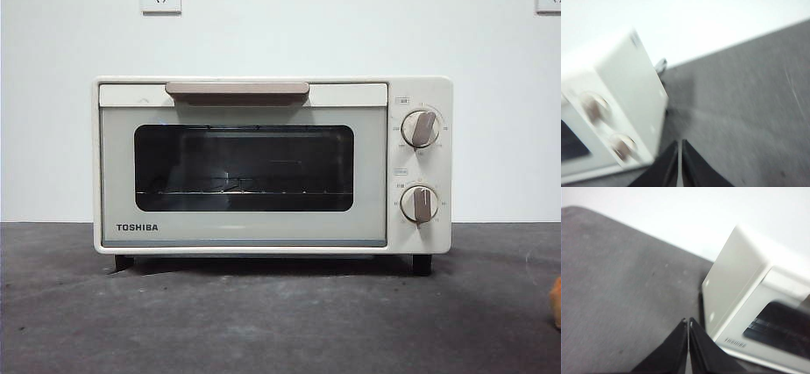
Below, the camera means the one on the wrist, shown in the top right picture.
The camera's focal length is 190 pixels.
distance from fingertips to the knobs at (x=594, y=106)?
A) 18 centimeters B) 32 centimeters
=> A)
